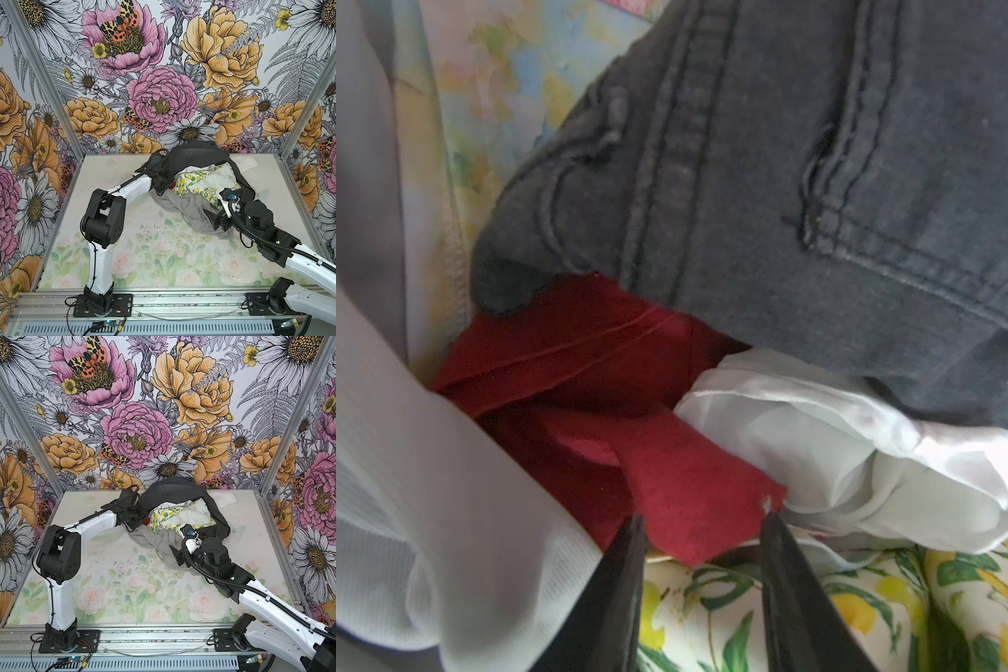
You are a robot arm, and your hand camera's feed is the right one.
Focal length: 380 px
Question: How should I move, left or right, to get my gripper in line with the dark charcoal garment at pixel (x=878, y=174)?
Answer: Right.

Question: gap between jaw tips and the lemon-print cloth at pixel (x=995, y=611)? Measure in millimeters. A rough figure will do. Write numbers in words.
Answer: One hundred two millimetres.

Question: Point the gripper at the dark charcoal garment at pixel (x=878, y=174): going by the camera picture, up or down?
Answer: Up.

